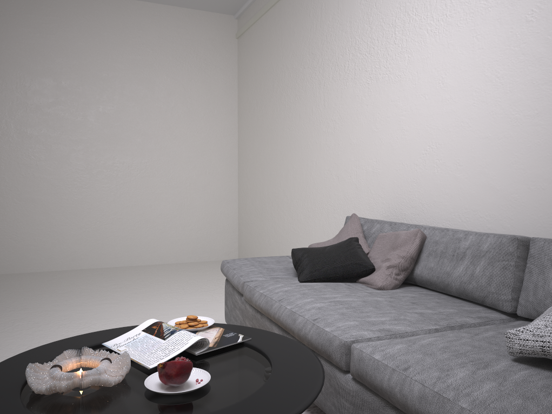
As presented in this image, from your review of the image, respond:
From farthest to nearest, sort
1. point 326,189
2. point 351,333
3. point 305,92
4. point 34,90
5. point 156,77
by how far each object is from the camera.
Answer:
point 156,77 > point 34,90 > point 305,92 > point 326,189 > point 351,333

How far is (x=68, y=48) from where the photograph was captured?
18.3 feet

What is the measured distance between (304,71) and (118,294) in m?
2.66

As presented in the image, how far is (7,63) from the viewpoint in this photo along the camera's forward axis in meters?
5.36

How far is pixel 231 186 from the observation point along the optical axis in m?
6.38

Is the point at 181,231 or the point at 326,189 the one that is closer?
the point at 326,189

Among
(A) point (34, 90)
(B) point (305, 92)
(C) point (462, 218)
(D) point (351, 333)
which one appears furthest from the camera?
(A) point (34, 90)

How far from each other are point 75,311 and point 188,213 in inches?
100

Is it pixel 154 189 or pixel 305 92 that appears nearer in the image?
pixel 305 92

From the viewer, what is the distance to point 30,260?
5516mm

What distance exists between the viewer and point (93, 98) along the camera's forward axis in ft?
18.7

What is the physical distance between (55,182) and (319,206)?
320 centimetres

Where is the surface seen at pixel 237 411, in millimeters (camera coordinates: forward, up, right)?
(1084, -460, -87)

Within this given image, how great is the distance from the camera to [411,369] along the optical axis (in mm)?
1349

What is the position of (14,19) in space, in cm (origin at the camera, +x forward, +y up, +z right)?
(537, 206, -286)

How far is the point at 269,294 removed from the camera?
7.66ft

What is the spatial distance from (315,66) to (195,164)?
8.05 feet

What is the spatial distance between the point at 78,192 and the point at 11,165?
74cm

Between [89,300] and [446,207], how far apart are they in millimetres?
3031

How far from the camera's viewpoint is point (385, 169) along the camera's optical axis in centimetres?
333

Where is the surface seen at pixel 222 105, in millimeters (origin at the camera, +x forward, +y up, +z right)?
(6292, 1331, -698)

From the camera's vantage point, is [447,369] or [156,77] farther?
[156,77]

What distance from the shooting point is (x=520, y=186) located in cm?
229
